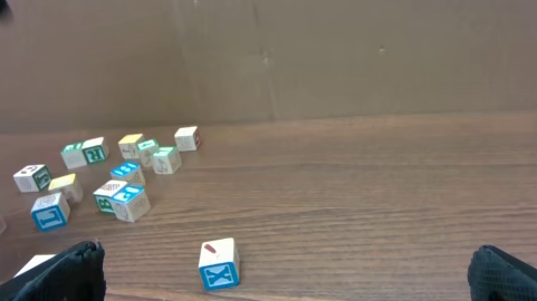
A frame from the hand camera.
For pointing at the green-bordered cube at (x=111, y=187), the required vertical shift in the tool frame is down.
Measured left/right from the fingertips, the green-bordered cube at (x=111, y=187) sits 23.5 cm left.
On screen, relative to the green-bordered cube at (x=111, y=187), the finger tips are lower.
